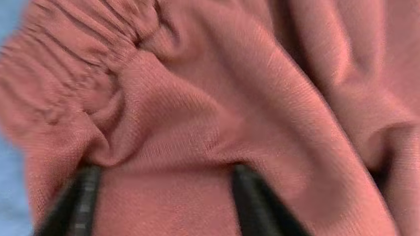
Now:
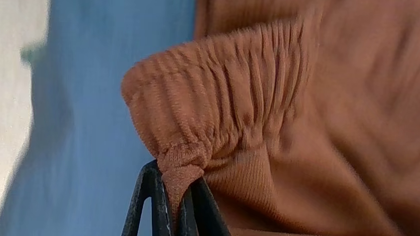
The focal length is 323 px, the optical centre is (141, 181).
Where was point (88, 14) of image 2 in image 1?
out of view
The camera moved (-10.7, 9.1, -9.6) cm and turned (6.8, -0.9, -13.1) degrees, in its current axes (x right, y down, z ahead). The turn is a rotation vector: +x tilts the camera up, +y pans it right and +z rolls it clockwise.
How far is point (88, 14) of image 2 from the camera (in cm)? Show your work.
Match in image 1: out of view, so can't triangulate
Depth ≈ 24.6 cm
